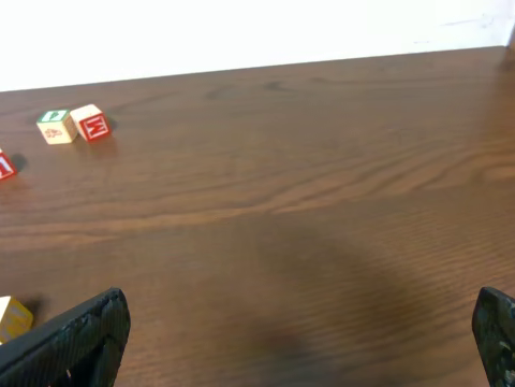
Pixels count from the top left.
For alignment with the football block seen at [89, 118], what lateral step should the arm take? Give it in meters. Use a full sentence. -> Seen from the wrist camera, the football block seen at [89, 118] is offset from the fingertips by 0.243 m left.
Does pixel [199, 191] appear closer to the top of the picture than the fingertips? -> Yes.
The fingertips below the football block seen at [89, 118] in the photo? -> Yes.
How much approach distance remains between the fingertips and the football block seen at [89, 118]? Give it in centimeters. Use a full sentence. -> The gripper's remaining advance to be level with the football block seen at [89, 118] is 33.1 cm.
